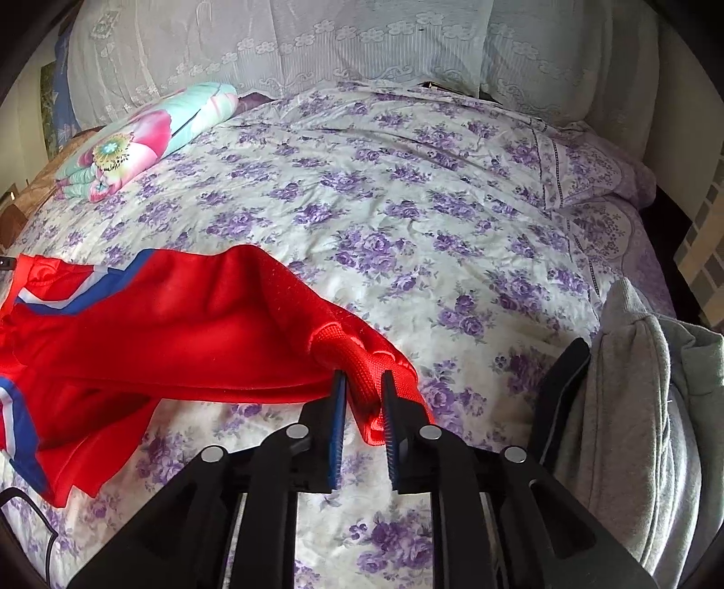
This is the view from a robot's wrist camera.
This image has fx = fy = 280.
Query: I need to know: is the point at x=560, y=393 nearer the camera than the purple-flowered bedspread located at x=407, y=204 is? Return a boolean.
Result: True
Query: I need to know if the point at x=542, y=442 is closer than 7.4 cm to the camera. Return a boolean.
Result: False
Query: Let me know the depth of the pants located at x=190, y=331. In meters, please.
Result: 0.171 m
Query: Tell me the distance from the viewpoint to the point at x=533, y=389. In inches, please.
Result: 7.3 in
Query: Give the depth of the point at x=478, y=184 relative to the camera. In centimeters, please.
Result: 37.6 cm
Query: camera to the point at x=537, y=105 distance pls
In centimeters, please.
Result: 35.9 cm
